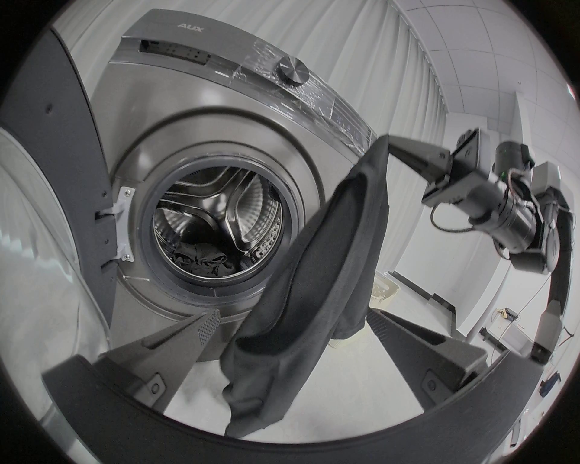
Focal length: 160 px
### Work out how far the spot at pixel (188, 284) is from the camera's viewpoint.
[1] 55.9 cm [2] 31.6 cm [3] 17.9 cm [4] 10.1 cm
2

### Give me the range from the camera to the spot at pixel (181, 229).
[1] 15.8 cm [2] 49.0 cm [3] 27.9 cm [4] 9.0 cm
2

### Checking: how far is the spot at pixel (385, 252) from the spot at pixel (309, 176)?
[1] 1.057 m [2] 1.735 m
2

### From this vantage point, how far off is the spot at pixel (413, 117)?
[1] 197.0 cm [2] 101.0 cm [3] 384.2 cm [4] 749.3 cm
2

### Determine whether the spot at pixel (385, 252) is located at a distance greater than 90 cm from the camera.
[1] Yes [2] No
1

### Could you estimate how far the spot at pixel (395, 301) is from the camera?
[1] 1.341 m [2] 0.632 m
1

